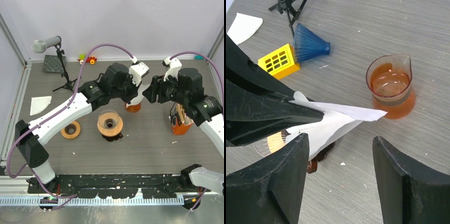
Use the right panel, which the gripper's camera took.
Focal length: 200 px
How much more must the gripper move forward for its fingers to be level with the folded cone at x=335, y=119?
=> Approximately 3.4 centimeters
